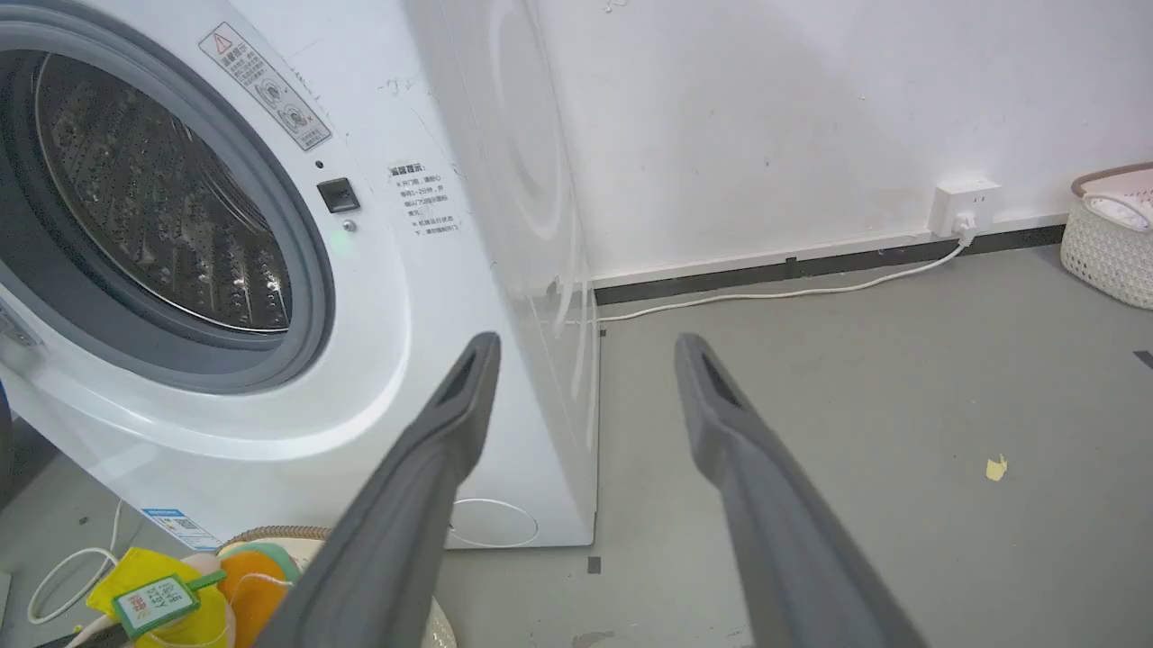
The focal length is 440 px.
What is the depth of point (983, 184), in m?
0.74
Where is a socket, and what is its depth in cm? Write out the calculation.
Location: (970, 194)
Opposite edges: (931, 207), (996, 207)
Span in the image = 996 − 931 = 65 px
Physical span ≈ 10.6 cm
Distance = focal length × physical span / span in the image = 440 × 10.6 / 65 = 71.8 cm
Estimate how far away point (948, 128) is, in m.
0.71
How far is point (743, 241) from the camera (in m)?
0.84
